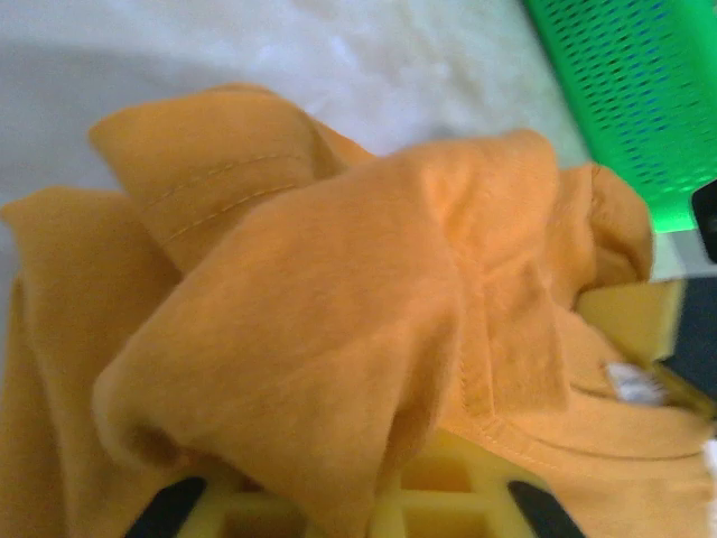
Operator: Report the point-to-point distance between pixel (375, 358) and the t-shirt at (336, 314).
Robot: 8 mm
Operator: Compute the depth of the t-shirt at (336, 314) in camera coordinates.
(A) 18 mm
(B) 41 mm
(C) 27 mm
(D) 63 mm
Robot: D
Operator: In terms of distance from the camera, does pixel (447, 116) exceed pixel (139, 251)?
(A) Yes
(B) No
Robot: A
